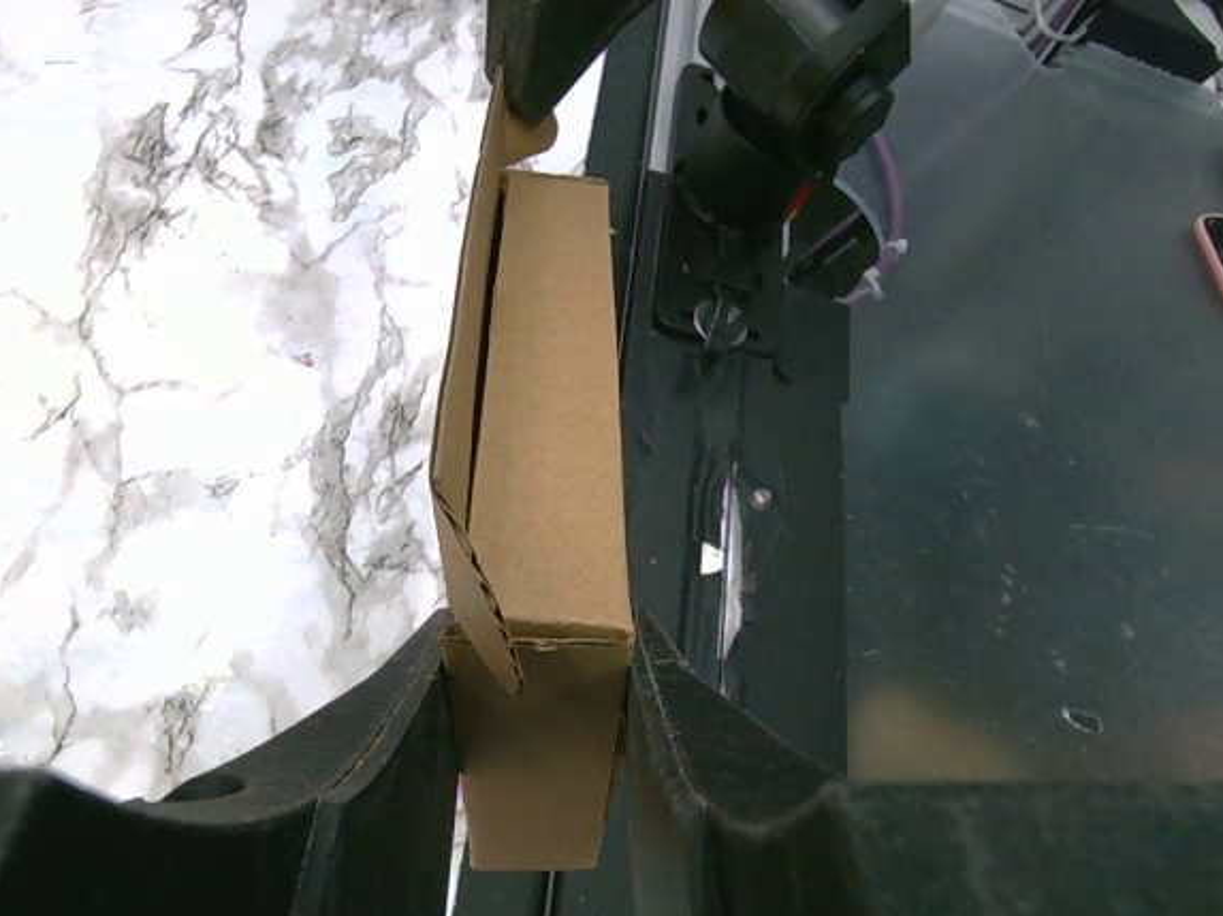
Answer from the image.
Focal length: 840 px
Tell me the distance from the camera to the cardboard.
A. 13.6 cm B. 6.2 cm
A
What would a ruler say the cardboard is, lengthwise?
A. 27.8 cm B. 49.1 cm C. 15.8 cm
C
